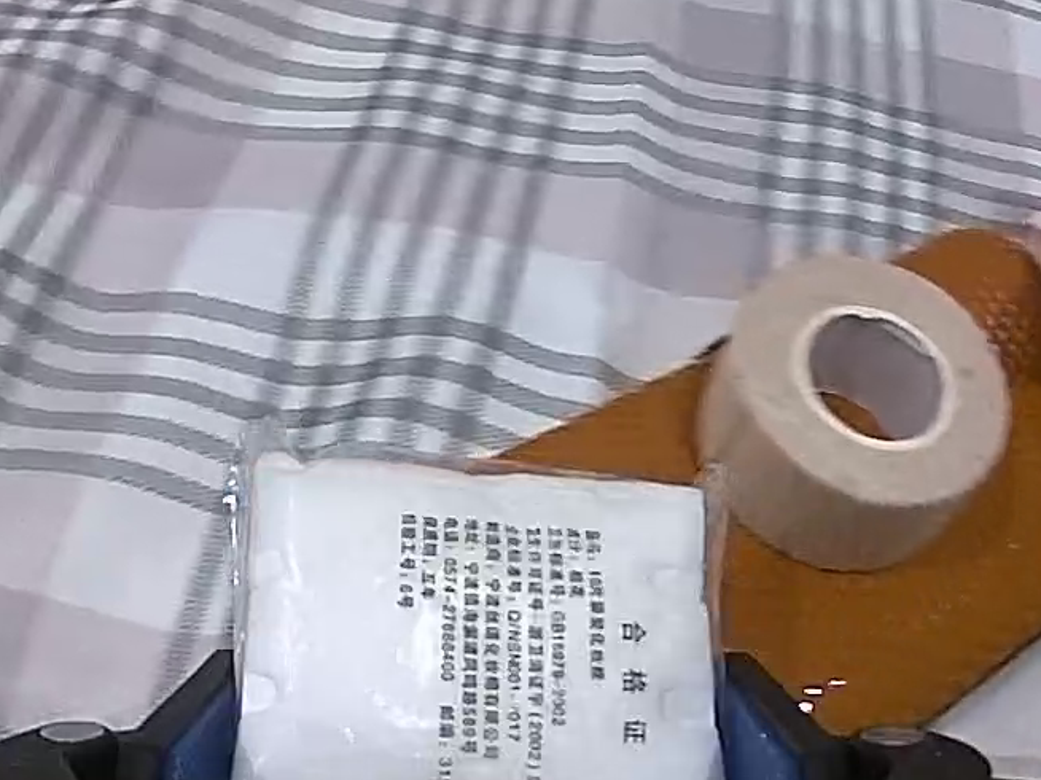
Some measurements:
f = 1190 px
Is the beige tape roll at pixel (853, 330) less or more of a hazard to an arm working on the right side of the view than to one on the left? more
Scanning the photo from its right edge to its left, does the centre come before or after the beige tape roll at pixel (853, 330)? after
